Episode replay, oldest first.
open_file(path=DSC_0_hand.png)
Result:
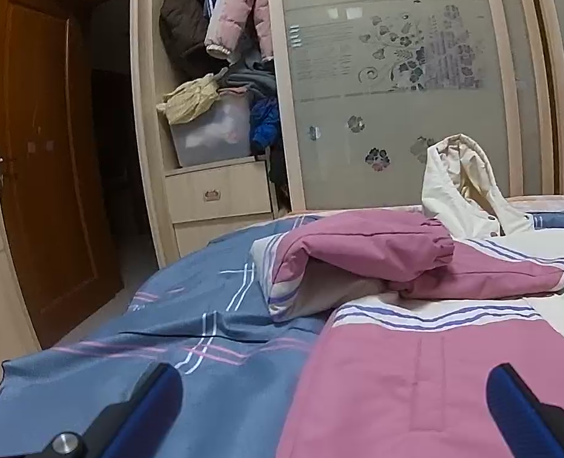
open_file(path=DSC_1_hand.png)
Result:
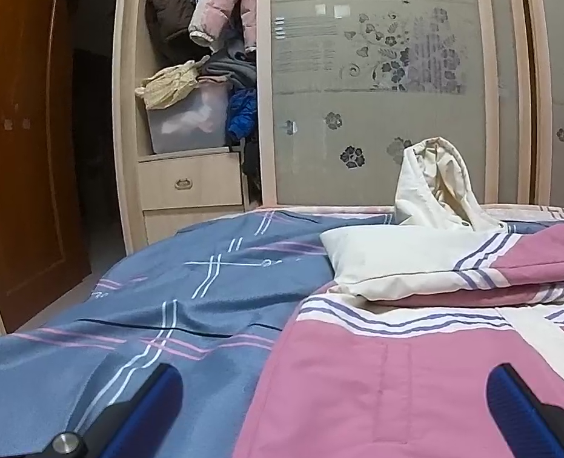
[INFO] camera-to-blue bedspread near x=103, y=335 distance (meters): 0.39
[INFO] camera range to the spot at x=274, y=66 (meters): 1.19
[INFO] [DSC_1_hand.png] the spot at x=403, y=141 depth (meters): 1.17
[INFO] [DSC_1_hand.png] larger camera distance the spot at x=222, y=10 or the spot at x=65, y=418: spot at x=222, y=10
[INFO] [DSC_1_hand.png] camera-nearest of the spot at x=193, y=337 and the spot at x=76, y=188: spot at x=193, y=337
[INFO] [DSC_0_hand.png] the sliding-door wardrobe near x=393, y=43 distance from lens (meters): 1.11
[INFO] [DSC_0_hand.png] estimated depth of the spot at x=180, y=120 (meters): 1.39
